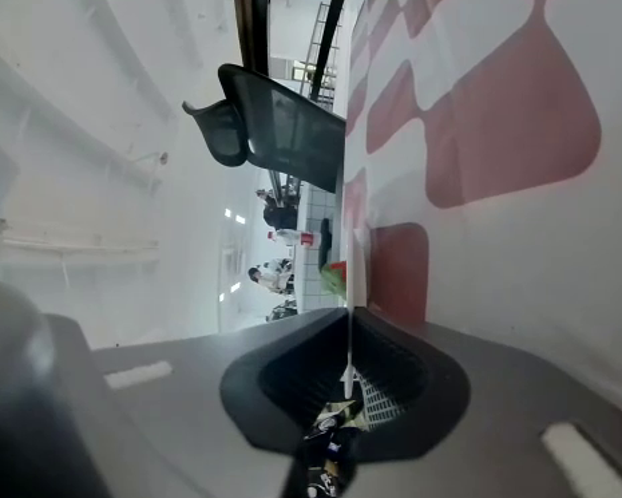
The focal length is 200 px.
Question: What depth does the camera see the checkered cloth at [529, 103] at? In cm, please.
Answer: 3.4 centimetres

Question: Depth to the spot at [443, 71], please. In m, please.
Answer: 0.075 metres

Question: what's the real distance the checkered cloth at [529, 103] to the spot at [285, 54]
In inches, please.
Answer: 247.8 inches

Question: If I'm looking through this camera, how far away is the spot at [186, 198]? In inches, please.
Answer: 150.2 inches

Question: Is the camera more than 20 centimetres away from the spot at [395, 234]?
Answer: Nope

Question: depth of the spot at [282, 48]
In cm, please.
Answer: 374.8 centimetres

